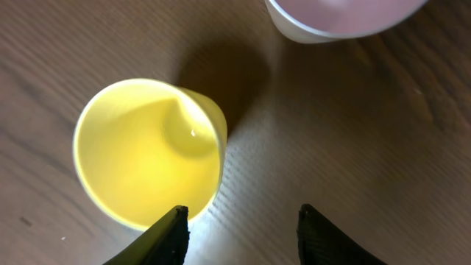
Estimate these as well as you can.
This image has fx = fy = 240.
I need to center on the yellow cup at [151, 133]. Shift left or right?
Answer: Going by the photo, left.
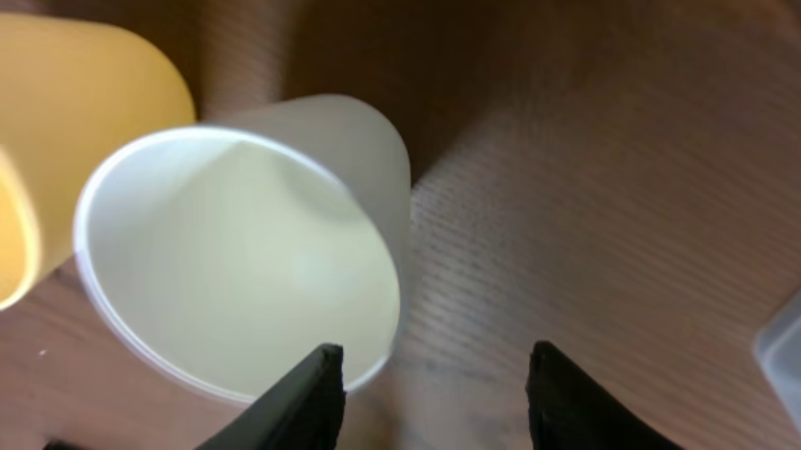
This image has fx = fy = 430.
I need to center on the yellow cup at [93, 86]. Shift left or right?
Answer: Going by the photo, left.
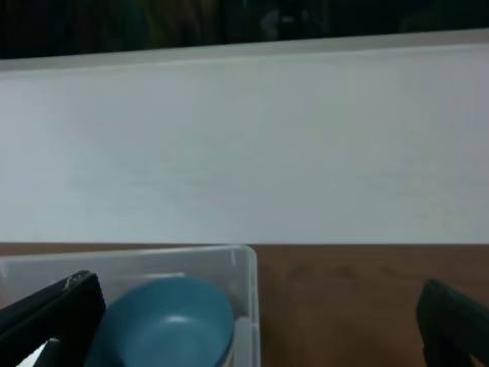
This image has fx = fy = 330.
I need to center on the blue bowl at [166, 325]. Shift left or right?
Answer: Going by the photo, left.
